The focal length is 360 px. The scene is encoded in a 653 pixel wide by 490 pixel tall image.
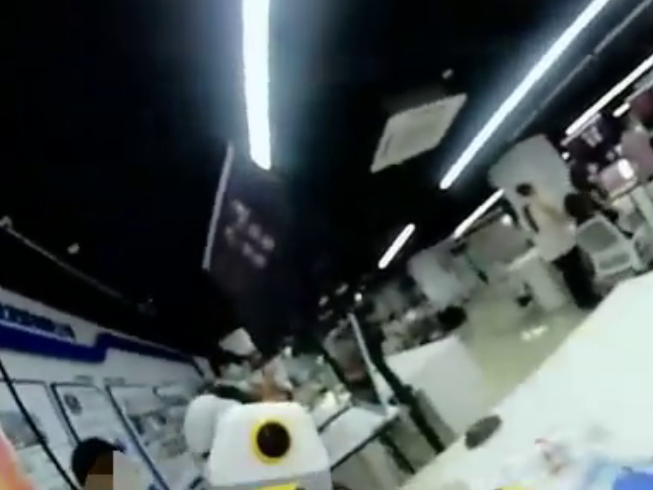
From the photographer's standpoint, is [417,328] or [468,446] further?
[417,328]

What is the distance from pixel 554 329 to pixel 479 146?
8.551ft

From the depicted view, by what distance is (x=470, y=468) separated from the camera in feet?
1.817

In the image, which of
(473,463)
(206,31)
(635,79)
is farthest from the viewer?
(635,79)

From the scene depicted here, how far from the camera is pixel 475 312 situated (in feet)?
15.627

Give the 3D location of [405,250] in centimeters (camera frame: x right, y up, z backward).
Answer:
(119.9, -8.3, -546.2)

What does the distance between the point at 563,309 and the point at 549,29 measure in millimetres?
3252

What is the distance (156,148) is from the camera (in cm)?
232.8

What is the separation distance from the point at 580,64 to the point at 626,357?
5.082 metres

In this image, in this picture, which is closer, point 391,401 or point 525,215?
point 391,401

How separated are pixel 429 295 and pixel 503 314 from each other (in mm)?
1119

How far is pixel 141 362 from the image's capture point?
3608 millimetres

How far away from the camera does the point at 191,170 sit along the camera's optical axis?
267.6cm

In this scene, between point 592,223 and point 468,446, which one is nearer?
point 468,446

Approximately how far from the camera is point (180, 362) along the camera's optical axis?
450.9 cm

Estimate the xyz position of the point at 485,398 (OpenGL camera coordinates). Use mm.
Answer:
(979, -937, -1940)

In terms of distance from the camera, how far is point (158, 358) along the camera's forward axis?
402.6 cm

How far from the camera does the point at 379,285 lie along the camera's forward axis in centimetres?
545.0

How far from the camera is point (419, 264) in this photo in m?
5.268

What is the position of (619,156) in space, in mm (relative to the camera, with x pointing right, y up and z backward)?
(2755, 1049, -2641)

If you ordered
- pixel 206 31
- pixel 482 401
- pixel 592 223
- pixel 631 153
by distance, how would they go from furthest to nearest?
pixel 631 153
pixel 592 223
pixel 482 401
pixel 206 31

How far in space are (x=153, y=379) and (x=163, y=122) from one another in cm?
280.7

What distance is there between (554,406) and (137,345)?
169.67 inches
